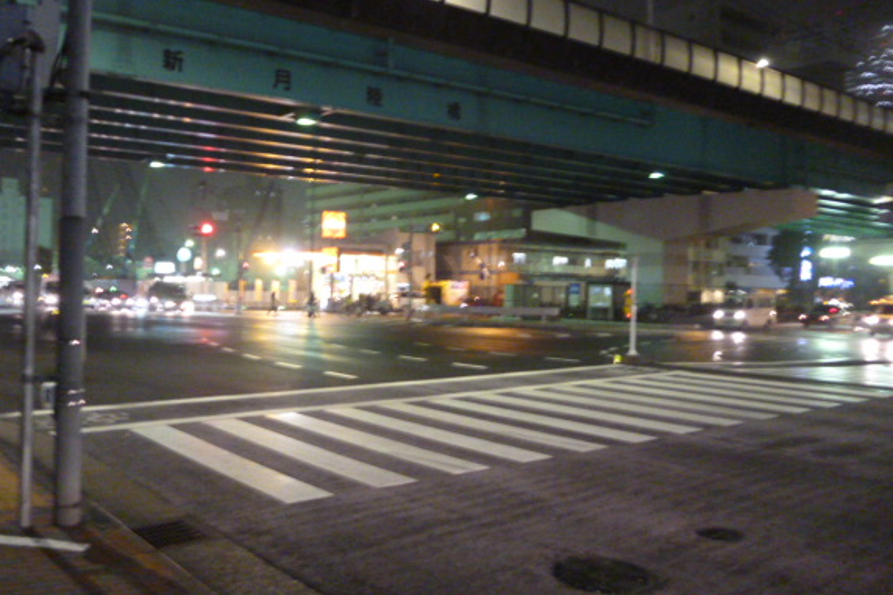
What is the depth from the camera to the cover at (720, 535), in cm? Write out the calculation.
Edges: (696, 531), (743, 537)
True size across the line of sight ≈ 36.2 cm
Apparent size = √((743 − 696)² + (537 − 531)²) = 47 px
Focal length ≈ 810 px
Depth = focal length × true size ÷ apparent size = 810 × 36.2 ÷ 47 = 623.9 cm
